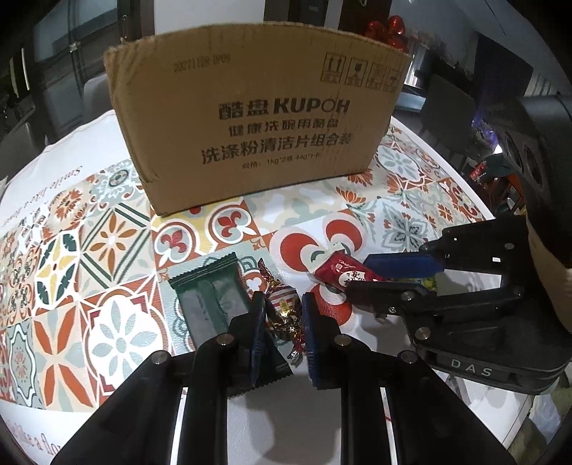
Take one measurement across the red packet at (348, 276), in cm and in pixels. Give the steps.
True size: about 2.3 cm
Edge pixels: (341, 290), (358, 261)
Size in pixels = sqrt((358 - 341)^2 + (290 - 261)^2) = 34 px
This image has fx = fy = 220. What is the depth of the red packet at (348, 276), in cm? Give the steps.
Distance from the camera = focal length * true size / size in pixels = 220 * 2.3 / 34 = 14.9 cm
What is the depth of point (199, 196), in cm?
17.7
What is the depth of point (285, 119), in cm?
14.3
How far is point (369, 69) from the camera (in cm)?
11.9
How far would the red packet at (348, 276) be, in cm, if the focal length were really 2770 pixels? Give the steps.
Distance from the camera = focal length * true size / size in pixels = 2770 * 2.3 / 34 = 187.4 cm
